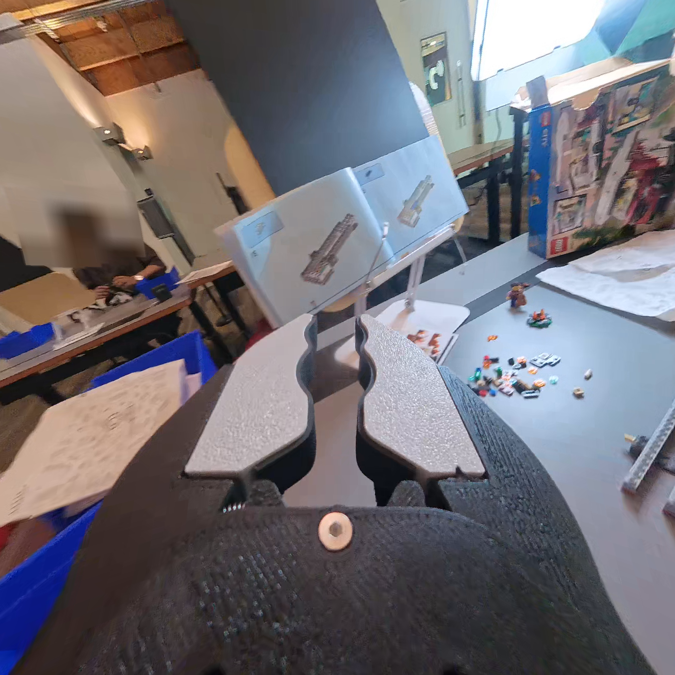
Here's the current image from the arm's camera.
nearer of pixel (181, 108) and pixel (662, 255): pixel (662, 255)
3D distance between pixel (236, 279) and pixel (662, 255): 1.71 m
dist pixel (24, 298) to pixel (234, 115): 1.83 m
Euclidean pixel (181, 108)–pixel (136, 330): 5.49 m
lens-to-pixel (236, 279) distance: 1.71 m
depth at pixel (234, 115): 0.31 m
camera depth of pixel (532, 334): 0.42 m
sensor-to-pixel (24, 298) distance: 1.41 m
